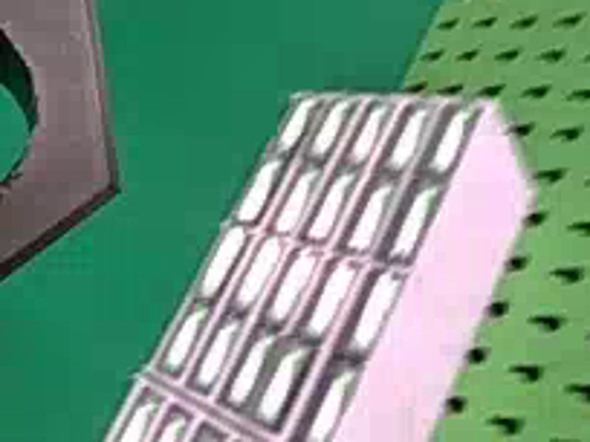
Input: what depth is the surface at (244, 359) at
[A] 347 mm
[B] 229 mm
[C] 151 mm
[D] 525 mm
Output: D
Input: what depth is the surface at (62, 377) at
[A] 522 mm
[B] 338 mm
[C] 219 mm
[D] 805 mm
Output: A
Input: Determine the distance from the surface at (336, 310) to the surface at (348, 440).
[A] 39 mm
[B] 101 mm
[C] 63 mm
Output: B
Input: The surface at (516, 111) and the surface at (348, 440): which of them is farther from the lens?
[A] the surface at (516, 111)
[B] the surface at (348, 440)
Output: A
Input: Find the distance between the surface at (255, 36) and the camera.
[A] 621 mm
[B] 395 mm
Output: A
